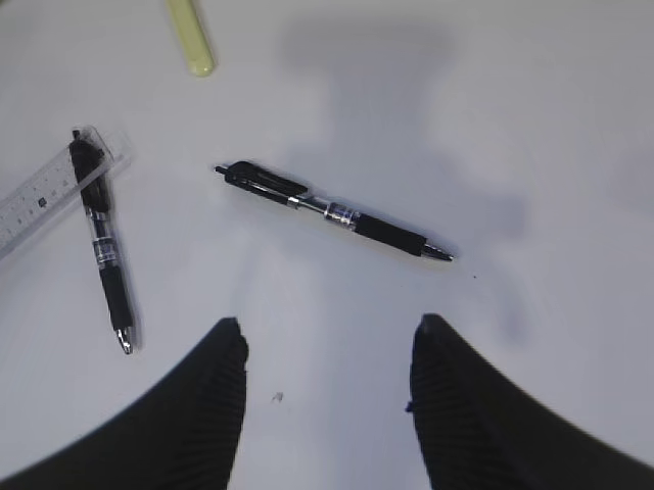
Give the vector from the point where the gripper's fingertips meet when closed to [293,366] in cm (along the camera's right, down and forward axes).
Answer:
(-1.9, 5.5, 16.6)

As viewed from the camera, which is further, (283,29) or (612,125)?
(283,29)

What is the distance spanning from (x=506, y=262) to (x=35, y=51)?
1.108 ft

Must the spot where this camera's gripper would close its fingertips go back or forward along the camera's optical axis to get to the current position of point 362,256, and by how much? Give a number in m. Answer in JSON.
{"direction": "forward", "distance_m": 0.161}

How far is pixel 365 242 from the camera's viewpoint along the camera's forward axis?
28.2 centimetres

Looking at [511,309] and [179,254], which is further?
[179,254]

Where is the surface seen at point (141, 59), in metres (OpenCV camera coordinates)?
(-0.121, -0.108, 0.327)

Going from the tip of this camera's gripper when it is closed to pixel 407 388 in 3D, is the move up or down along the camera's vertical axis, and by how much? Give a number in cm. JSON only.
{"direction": "down", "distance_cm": 6.2}

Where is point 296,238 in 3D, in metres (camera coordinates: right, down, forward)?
(-0.019, 0.007, 0.292)

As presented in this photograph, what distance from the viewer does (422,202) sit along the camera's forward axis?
0.28 m

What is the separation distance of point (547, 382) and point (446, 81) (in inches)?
6.57

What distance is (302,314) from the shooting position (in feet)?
0.94

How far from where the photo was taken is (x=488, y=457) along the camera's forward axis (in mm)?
70

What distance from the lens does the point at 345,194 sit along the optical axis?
0.942 feet

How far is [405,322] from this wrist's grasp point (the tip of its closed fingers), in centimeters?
16.0

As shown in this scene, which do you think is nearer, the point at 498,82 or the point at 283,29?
the point at 498,82

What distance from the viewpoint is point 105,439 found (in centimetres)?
7.0

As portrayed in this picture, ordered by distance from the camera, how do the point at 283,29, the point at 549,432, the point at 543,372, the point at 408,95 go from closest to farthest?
the point at 549,432 < the point at 543,372 < the point at 408,95 < the point at 283,29

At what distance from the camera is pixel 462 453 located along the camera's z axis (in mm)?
83

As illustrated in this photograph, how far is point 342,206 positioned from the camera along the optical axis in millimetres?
280

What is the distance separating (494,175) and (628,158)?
2.52 inches

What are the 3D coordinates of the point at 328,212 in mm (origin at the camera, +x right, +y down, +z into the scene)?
(0, -8, 279)

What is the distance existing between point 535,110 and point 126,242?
9.99 inches

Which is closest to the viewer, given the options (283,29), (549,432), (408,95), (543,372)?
(549,432)

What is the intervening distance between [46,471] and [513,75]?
27.0cm

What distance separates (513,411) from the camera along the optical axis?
0.255 ft

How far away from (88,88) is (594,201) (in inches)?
12.37
